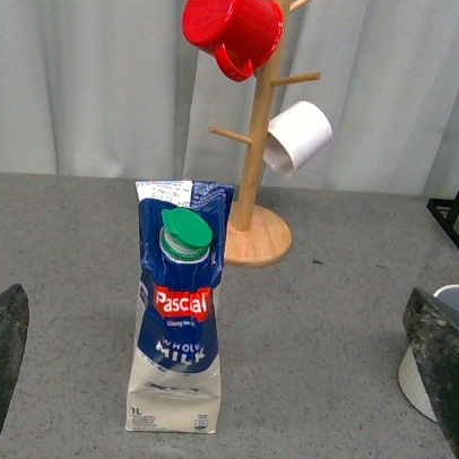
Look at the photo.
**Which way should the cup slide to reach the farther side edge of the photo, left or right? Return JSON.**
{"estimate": "left"}

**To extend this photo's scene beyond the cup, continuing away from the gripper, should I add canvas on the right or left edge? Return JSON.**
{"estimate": "right"}

